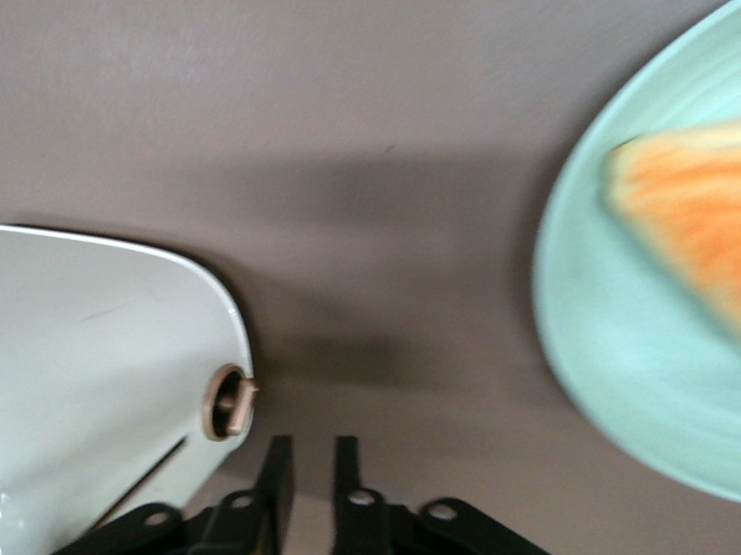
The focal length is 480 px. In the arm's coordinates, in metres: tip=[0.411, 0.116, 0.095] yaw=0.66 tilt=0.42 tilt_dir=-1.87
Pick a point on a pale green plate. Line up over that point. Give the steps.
Pale green plate: at (648, 365)
Going straight down, the gripper lands at: (318, 463)
Error right in the picture ~ 0.111 m
Error up in the picture ~ 0.003 m
Picture right, in the arm's axes = (cos(yaw), sin(yaw)) = (cos(0.66), sin(0.66)) = (0.790, 0.613)
Picture up, in the arm's axes = (-sin(yaw), cos(yaw)) = (-0.613, 0.790)
Move = error right * picture right + error up * picture up = 0.111 * (0.790, 0.613) + 0.003 * (-0.613, 0.790) = (0.086, 0.070) m
Target = tip + move = (0.411, 0.116) + (0.086, 0.070) = (0.497, 0.186) m
Distance to move = sqrt(0.086**2 + 0.070**2) = 0.111 m
Already lined up (within 0.02 m)? 0.111 >= 0.02, so no
